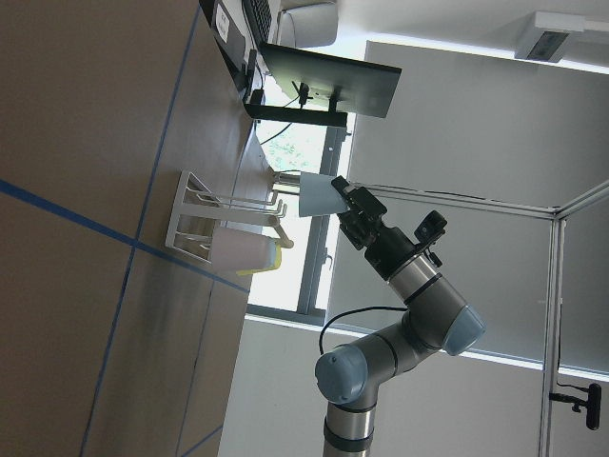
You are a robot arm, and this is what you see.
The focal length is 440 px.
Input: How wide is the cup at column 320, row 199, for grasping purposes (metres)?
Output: 0.067 metres
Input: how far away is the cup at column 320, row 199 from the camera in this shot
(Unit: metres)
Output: 0.754 metres
